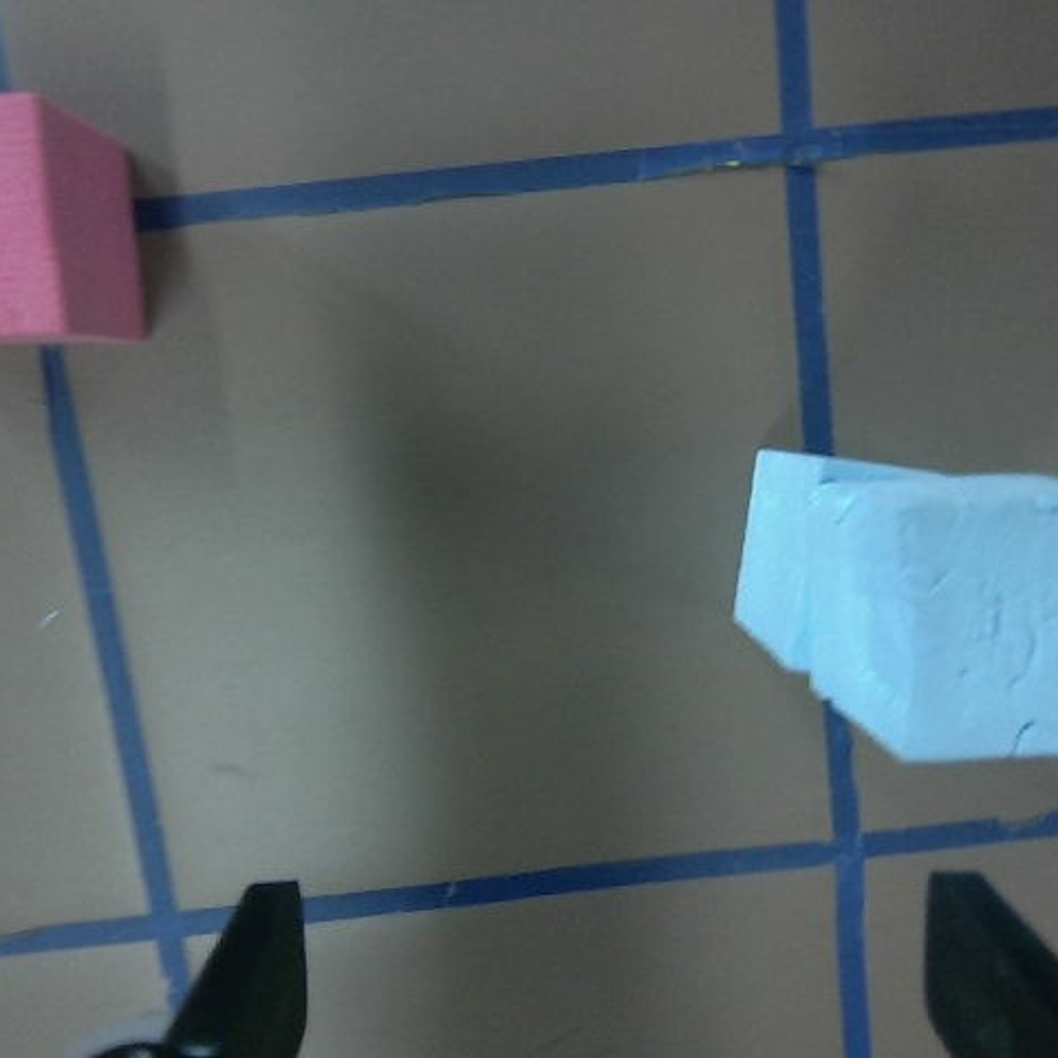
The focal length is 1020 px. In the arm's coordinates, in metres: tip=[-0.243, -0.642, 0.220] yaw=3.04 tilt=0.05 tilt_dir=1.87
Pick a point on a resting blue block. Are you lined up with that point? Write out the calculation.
Resting blue block: pixel (966, 611)
Going straight down, the gripper lands at: (550, 598)
Error right in the picture ≈ 0.097 m
Error up in the picture ≈ 0.024 m
Picture right, in the arm's axes = (cos(yaw), sin(yaw)) = (cos(3.04), sin(3.04)) = (-0.995, 0.101)
Picture up, in the arm's axes = (-sin(yaw), cos(yaw)) = (-0.101, -0.995)
Move = error right × picture right + error up × picture up = 0.097 × (-0.995, 0.101) + 0.024 × (-0.101, -0.995) = (-0.099, -0.014) m
Target = tip + move = (-0.243, -0.642) + (-0.099, -0.014) = (-0.342, -0.656) m
Distance to move = √((-0.099)² + (-0.014)²) = 0.100 m
Lined up (within 0.02 m)? 0.100 ≥ 0.02, so no
